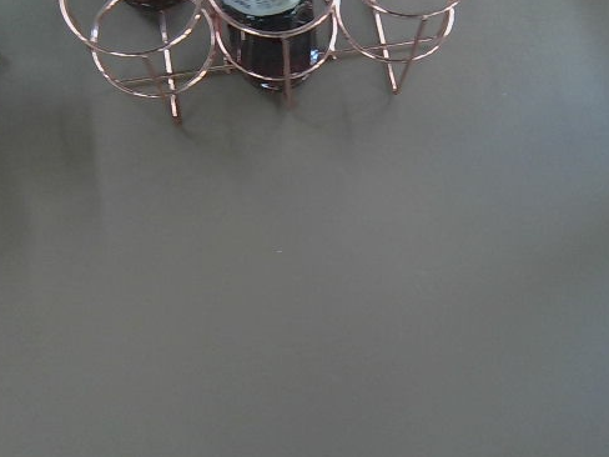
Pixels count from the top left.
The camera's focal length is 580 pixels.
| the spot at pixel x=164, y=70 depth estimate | 465 millimeters |
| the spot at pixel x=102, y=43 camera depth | 468 millimeters |
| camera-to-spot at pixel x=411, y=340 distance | 431 millimeters |
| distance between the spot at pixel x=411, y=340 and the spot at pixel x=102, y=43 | 336 millimeters |
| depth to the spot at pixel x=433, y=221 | 448 millimeters |
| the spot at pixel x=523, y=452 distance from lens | 418 millimeters |
